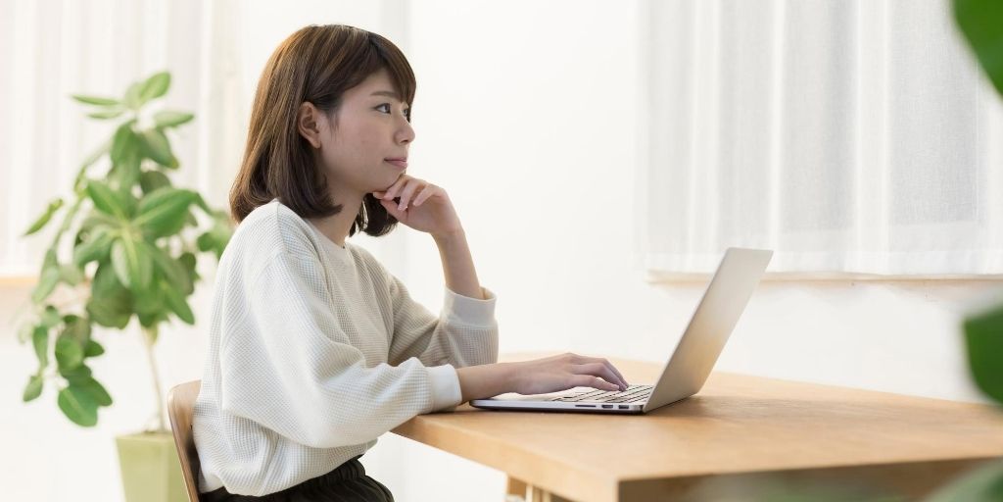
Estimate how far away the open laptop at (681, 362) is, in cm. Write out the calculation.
Opposite edges: (498, 410), (769, 250)
Actual span ≈ 37.4 cm
Span in pixels = sqrt((769 - 498)^2 + (410 - 250)^2) = 315 px
Focal length ≈ 960 px
Depth = focal length * actual span / span in pixels = 960 * 37.4 / 315 = 114.0 cm
